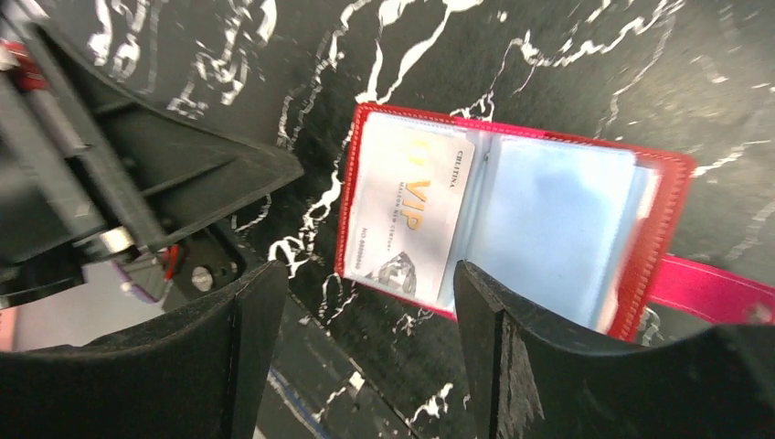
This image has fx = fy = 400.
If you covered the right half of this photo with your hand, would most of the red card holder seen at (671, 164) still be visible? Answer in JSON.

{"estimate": "no"}

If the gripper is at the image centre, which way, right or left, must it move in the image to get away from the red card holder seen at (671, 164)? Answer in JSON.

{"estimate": "left"}

